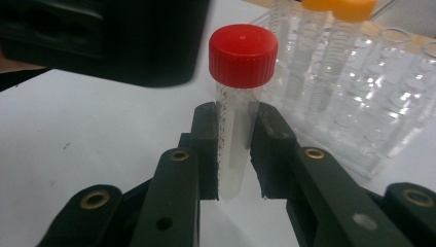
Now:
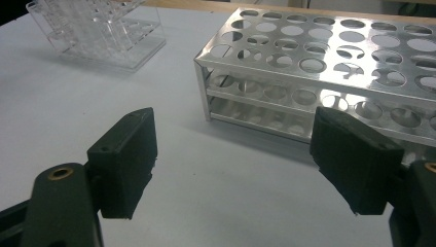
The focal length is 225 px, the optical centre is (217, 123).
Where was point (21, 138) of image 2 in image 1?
out of view
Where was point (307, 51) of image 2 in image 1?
out of view
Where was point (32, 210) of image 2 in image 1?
on the gripper
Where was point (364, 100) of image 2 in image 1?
out of view
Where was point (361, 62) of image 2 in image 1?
out of view
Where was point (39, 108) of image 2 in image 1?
[225, 207]
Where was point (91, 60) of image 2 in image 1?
hidden
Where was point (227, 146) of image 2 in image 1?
out of view
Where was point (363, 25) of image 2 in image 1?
out of view
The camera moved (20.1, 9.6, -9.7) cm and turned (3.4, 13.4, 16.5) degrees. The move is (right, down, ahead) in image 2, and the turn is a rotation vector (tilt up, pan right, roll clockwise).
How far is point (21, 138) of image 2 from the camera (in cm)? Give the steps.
Match in image 1: out of view, so can't triangulate
Estimated depth ≈ 23.6 cm
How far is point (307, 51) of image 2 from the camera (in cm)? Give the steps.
Match in image 1: out of view, so can't triangulate
Estimated depth ≈ 16.8 cm
